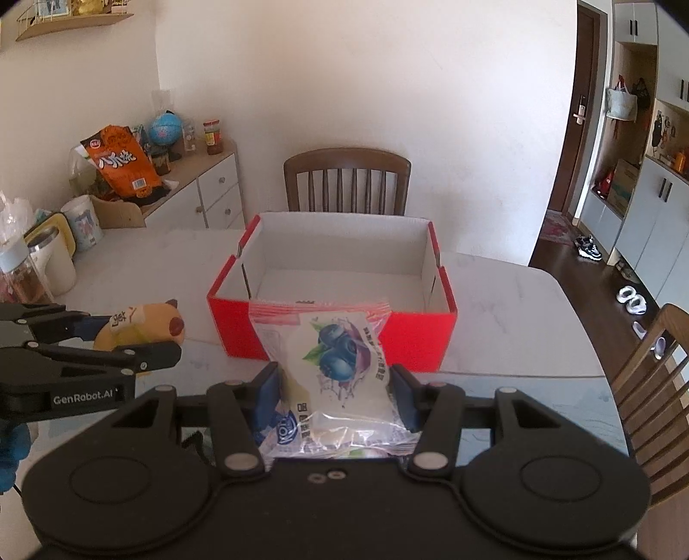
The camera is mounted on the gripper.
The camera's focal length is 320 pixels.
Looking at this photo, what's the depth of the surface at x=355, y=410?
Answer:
11.8 cm
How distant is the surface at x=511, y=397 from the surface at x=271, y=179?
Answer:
128.1 cm
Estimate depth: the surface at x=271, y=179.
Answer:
121.9 cm
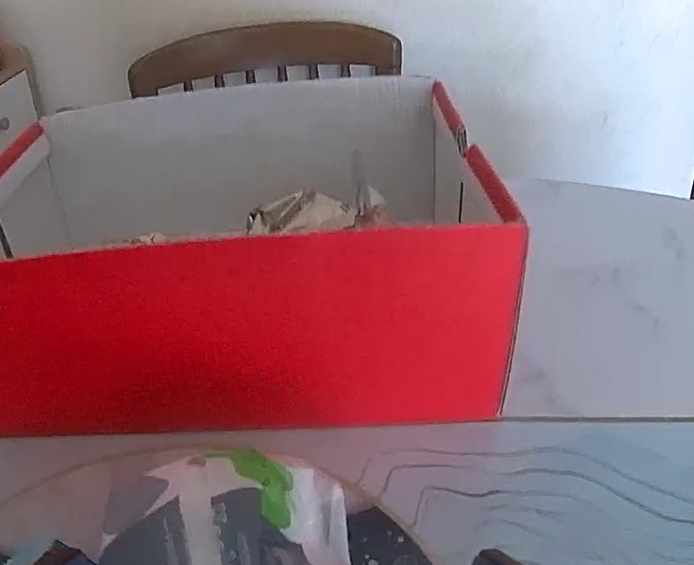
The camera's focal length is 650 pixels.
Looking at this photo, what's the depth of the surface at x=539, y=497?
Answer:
26.4 cm
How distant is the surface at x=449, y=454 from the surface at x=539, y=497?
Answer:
4.7 cm
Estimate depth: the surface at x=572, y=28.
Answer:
104.3 cm
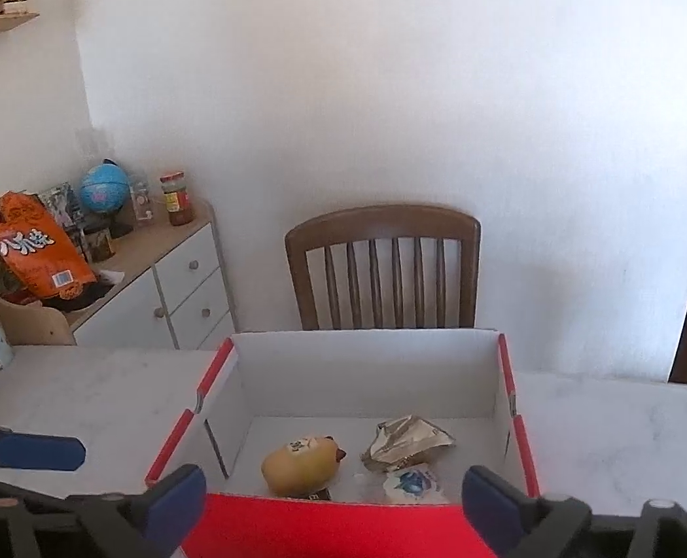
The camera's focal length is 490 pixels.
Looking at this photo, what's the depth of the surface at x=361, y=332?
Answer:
46.5 cm
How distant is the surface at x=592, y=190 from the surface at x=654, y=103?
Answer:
27.0 cm
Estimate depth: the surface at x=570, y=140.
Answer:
99.2 cm
